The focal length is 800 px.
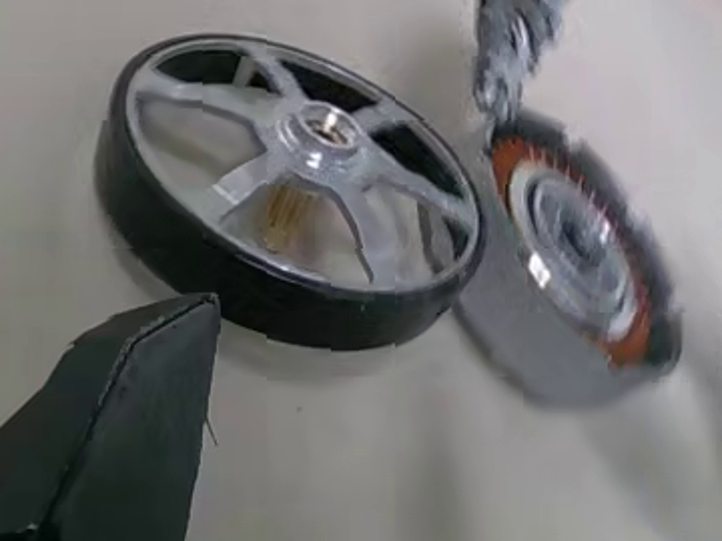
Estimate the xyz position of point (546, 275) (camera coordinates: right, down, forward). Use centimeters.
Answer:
(5.0, 0.1, 21.0)

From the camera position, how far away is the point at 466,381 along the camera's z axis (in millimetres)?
205

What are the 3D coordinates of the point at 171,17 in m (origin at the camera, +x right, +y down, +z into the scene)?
(-0.046, -0.062, 0.192)

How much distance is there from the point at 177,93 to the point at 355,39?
0.353 feet

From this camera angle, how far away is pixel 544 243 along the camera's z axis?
0.221 m

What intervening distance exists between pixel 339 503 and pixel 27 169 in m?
0.086

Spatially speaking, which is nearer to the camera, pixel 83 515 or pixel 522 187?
pixel 83 515

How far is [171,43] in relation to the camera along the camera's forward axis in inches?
6.32

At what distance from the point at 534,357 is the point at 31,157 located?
0.128 meters

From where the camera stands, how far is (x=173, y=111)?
0.167m

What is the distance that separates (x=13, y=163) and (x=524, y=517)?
13.8 cm

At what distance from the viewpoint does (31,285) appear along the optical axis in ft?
0.449

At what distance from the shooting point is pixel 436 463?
0.180 metres

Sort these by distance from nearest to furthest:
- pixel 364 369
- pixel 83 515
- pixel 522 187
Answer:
pixel 83 515, pixel 364 369, pixel 522 187

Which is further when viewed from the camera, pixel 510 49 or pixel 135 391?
pixel 510 49

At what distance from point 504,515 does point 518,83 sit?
0.396ft

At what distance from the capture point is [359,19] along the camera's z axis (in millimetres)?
254

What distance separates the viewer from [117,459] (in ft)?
0.230

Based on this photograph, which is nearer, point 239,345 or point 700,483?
point 239,345

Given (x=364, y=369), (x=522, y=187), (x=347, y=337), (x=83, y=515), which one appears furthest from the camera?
(x=522, y=187)

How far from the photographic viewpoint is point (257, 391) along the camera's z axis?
157 millimetres

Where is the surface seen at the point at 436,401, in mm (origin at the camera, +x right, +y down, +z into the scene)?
(18, 31, 192)

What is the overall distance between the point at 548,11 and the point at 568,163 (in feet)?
0.171
